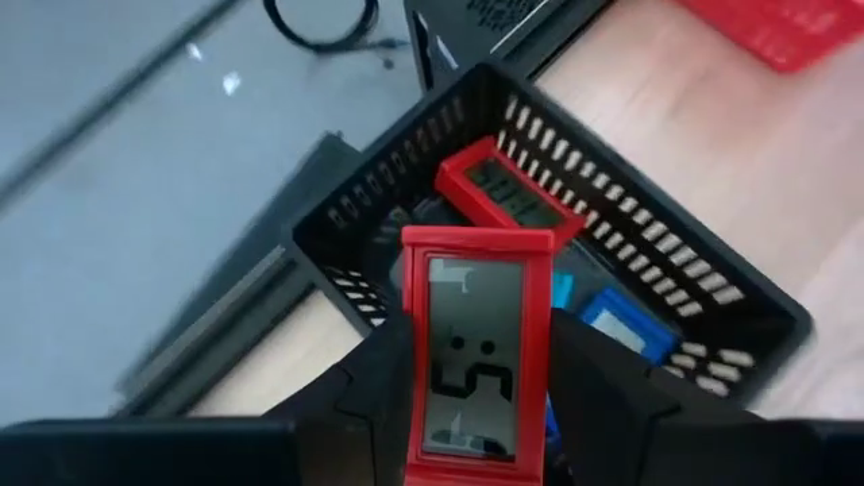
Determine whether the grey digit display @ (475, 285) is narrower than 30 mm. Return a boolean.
true

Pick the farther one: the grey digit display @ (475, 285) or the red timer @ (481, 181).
red timer

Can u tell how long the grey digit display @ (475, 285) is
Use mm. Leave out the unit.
43

